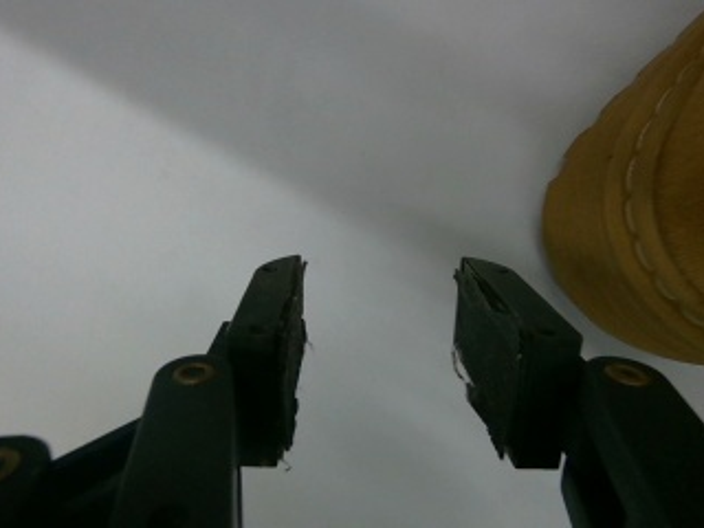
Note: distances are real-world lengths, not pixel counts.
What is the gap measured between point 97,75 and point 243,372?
0.156 metres

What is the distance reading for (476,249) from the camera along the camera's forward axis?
171mm

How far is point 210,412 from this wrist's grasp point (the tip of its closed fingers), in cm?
5.7

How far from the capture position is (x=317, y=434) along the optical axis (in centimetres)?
18.0

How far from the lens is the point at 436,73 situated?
168mm

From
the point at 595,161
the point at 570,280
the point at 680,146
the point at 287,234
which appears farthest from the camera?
the point at 287,234

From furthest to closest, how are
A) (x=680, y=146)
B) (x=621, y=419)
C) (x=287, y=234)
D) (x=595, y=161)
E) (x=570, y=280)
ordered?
(x=287, y=234)
(x=570, y=280)
(x=595, y=161)
(x=680, y=146)
(x=621, y=419)

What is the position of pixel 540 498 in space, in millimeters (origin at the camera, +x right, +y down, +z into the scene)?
(69, 86, 176)

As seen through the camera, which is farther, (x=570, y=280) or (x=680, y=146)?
(x=570, y=280)

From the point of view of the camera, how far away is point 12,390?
18.7cm

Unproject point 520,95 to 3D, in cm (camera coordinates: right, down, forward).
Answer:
(5.8, -5.8, 16.6)

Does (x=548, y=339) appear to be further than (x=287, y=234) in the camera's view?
No

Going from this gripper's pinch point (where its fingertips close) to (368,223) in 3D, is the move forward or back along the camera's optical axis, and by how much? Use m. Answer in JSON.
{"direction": "forward", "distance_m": 0.060}

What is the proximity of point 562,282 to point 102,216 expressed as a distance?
168mm

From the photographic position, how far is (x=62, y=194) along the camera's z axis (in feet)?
0.590

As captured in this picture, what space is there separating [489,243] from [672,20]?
0.309 ft

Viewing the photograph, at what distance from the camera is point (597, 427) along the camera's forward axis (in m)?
0.065

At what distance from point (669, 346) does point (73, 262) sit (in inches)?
8.07

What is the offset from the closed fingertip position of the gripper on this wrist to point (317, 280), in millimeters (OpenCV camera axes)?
(-18, -2, 63)

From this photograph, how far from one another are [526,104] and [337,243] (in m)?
0.081

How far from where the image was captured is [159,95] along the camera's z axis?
17.5 centimetres

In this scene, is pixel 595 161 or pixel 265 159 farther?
pixel 265 159

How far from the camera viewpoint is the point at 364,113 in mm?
170

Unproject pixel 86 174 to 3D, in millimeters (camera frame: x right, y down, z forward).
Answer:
(-102, -34, 179)

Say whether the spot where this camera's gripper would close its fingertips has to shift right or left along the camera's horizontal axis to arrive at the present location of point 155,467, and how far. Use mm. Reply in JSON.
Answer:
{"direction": "left", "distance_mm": 27}

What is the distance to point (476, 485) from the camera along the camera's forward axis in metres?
0.177
